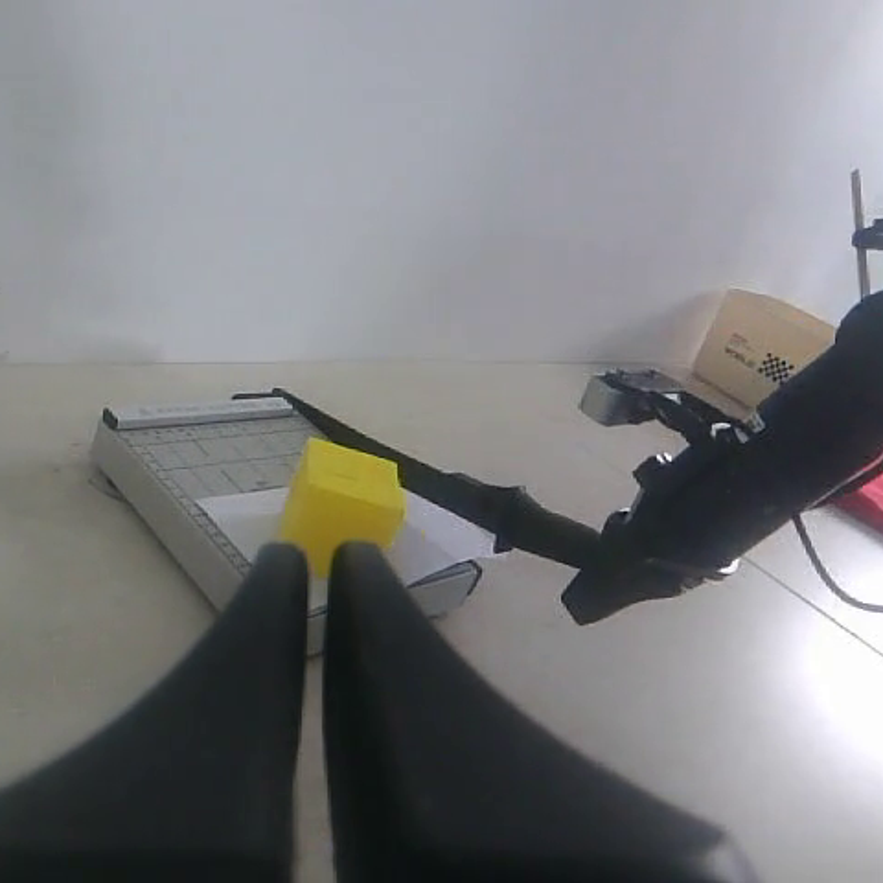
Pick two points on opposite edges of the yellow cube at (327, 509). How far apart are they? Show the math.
Physical size ≈ 6.8 cm
Edges: (287, 497), (396, 531)
Size in the image = √((396 - 287)² + (531 - 497)²) = 114 px
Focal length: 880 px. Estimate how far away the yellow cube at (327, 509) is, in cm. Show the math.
Distance from the camera = focal length × physical size / size in the image = 880 × 6.8 / 114 = 52.5 cm
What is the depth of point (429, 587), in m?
0.57
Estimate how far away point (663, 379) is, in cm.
52.2
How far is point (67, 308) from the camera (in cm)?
72.3
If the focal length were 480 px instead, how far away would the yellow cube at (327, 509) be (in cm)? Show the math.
Distance from the camera = focal length × physical size / size in the image = 480 × 6.8 / 114 = 28.6 cm
